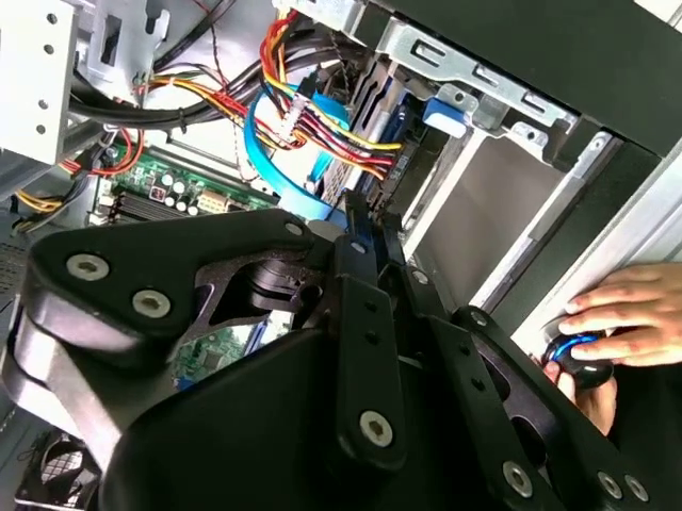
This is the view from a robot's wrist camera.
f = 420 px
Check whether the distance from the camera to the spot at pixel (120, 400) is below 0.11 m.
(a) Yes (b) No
(a) Yes
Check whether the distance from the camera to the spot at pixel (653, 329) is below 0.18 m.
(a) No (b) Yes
(a) No
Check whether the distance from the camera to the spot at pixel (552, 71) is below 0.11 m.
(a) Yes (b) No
(b) No
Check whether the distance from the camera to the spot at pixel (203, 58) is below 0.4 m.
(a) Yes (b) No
(a) Yes
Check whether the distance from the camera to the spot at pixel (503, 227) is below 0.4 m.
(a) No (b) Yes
(b) Yes
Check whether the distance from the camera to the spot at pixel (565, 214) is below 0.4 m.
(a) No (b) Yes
(b) Yes
